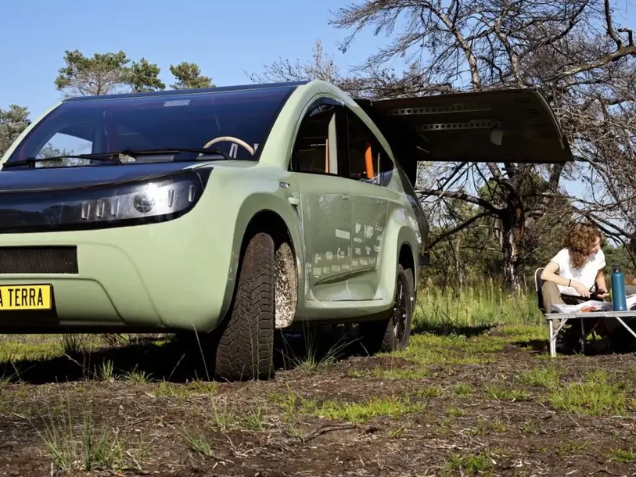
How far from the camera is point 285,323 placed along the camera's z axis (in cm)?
591

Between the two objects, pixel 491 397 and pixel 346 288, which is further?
pixel 346 288

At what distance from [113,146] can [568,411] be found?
10.4 ft

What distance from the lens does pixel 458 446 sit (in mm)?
3775

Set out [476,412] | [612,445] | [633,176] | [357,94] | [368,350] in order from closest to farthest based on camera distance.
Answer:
1. [612,445]
2. [476,412]
3. [368,350]
4. [633,176]
5. [357,94]

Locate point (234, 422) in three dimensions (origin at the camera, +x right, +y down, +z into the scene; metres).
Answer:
(-0.32, 0.70, 4.03)

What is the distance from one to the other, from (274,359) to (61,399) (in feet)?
8.82

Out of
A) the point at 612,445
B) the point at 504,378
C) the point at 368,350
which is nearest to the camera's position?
the point at 612,445

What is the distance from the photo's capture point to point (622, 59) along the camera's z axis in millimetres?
16359

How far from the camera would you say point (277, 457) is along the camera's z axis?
3603 mm

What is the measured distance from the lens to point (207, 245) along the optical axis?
16.4ft

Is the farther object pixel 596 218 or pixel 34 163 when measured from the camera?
pixel 596 218

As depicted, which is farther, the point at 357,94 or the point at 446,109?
the point at 357,94

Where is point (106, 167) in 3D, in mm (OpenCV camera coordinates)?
(-1078, -361, 5426)

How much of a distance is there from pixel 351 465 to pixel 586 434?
1.08 meters

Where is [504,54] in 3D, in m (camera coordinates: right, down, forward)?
(3.12, -3.09, 17.84)

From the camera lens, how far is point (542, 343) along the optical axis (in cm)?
915

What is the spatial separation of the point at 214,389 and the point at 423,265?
423cm

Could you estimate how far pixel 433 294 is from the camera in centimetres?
1448

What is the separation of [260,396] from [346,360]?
235cm

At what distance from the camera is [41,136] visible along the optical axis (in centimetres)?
651

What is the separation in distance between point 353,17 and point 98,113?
13.8 meters

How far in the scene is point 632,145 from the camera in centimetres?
1555
